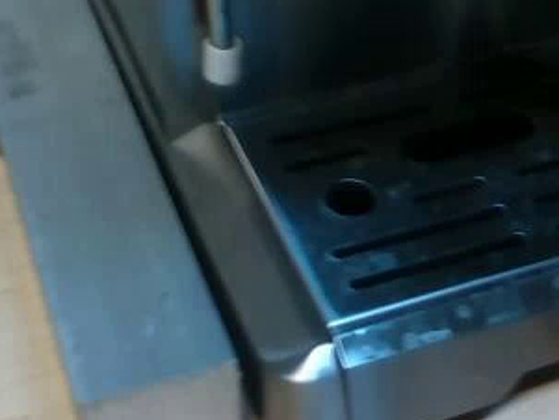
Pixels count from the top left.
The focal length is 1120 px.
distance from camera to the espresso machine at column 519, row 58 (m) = 0.46
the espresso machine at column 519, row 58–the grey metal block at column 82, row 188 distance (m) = 0.18
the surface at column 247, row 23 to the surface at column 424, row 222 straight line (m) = 0.10
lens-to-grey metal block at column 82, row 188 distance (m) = 0.41
